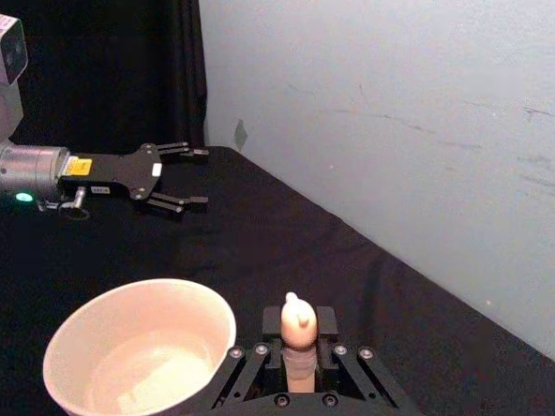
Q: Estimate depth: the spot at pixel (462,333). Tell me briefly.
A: 15 inches.
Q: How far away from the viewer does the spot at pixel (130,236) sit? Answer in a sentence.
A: That's 21 inches.
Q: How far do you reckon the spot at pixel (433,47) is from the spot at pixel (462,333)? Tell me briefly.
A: Best guess: 12 inches.
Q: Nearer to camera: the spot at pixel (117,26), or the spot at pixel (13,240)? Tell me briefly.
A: Going with the spot at pixel (13,240).
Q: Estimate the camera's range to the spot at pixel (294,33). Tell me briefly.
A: Roughly 24 inches from the viewpoint.
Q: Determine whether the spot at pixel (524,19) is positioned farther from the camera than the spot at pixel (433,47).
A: No
